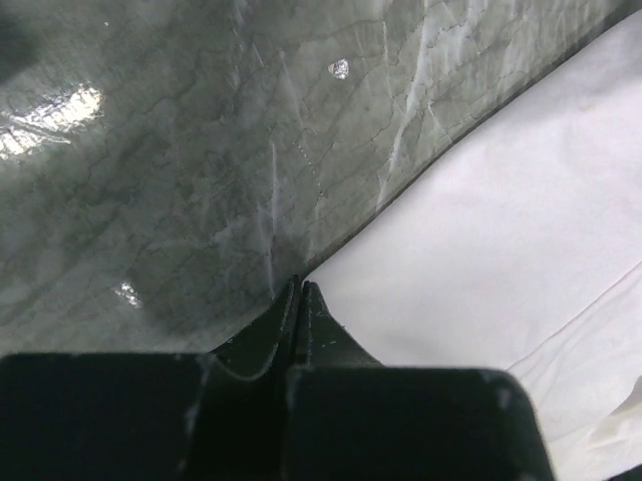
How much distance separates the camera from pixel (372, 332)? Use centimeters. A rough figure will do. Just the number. 17
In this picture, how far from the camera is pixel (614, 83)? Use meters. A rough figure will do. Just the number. 0.17
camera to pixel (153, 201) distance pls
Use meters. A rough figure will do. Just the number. 0.13
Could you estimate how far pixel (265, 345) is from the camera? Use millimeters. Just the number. 85
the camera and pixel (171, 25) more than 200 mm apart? no
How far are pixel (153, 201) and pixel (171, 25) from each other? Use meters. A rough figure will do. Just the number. 0.05
